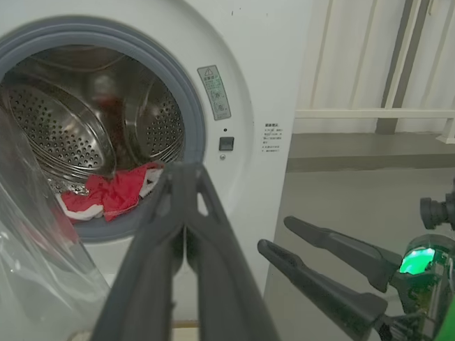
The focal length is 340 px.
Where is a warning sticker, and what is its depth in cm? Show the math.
Location: (213, 84)
Edge pixels: (206, 67), (225, 119)
Span in the image = √((225 − 206)² + (119 − 67)²) = 55 px
Physical span ≈ 8.1 cm
Depth = focal length × physical span / span in the image = 340 × 8.1 / 55 = 50.1 cm
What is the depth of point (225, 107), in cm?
49.9
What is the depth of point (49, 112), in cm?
84.1
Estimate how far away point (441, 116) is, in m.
1.681
